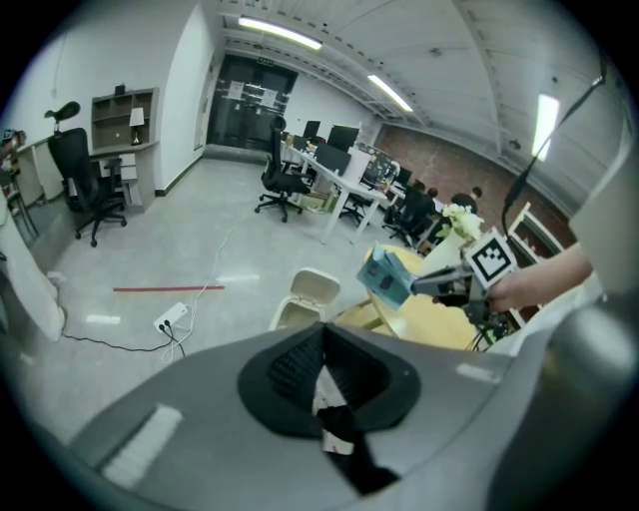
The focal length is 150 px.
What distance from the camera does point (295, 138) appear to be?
2.48m

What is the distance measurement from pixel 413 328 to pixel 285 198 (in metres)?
2.25

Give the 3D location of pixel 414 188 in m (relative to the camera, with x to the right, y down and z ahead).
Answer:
(1.690, -1.085, 2.340)

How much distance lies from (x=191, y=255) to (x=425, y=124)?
5.40 m

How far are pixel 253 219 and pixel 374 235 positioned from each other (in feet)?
6.65

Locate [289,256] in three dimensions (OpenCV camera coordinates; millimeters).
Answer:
(-309, 84, 1434)

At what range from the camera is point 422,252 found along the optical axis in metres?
2.91

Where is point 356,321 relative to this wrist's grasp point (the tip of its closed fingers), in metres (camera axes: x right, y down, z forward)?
(0.204, 0.380, 0.707)

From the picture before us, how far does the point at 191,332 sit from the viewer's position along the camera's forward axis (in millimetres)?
642

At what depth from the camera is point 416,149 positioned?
331.1 cm

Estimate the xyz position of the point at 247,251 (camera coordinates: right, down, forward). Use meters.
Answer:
(-0.671, 0.025, 1.286)

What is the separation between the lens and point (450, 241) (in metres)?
0.50

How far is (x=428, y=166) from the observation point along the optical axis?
10.169ft

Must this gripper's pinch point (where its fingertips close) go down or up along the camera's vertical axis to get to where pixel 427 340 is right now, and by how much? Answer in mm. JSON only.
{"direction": "down", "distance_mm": 209}

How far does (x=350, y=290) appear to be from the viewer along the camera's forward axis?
1.38m

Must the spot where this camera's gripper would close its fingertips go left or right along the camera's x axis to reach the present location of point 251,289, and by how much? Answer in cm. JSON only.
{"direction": "left", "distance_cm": 52.1}

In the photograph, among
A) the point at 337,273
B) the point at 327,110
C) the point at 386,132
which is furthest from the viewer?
the point at 386,132

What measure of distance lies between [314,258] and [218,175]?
2427 millimetres

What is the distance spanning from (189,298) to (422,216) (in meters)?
3.51

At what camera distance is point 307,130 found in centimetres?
232.9

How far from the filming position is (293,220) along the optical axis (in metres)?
1.98

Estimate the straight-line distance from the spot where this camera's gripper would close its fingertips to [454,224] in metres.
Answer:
0.64

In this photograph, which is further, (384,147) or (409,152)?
(384,147)

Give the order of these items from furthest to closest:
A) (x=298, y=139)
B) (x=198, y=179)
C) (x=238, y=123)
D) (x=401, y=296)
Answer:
(x=238, y=123), (x=298, y=139), (x=198, y=179), (x=401, y=296)

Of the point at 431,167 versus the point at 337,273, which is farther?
the point at 431,167

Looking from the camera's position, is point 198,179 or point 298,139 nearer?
point 198,179

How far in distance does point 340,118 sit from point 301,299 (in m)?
5.21
